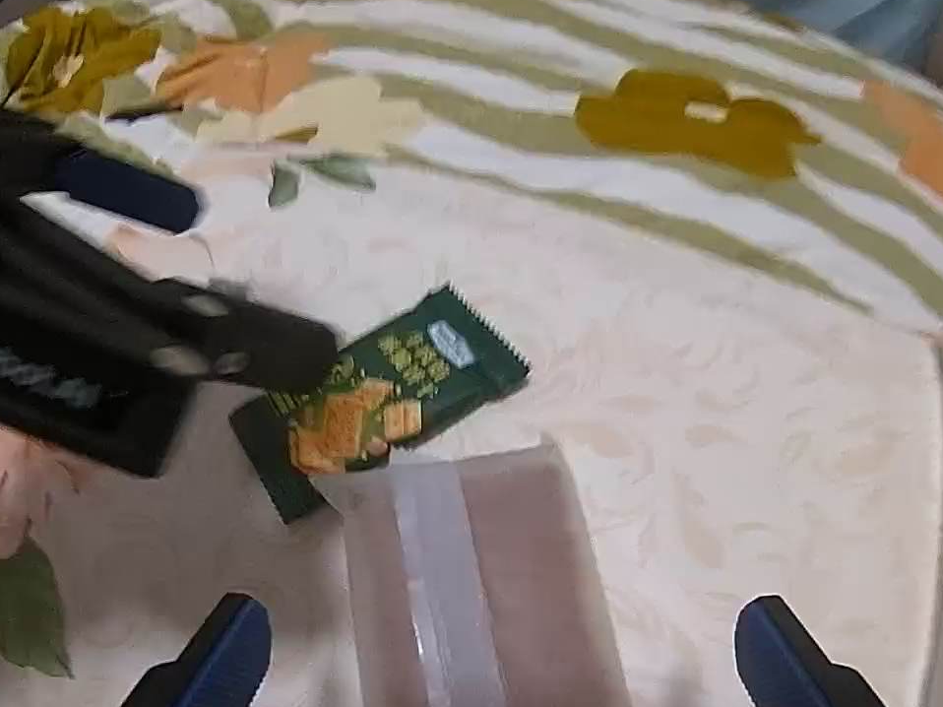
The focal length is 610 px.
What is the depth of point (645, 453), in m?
0.19
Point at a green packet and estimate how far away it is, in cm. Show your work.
Location: (400, 384)
Edge pixels: (256, 470), (492, 330)
Size in the image = sqrt((492 - 256)**2 + (470 - 330)**2) = 274 px
Actual size ~ 9.1 cm
Distance = focal length * actual size / size in the image = 610 * 9.1 / 274 = 20.3 cm
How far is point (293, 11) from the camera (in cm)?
71.5
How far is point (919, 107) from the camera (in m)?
0.56
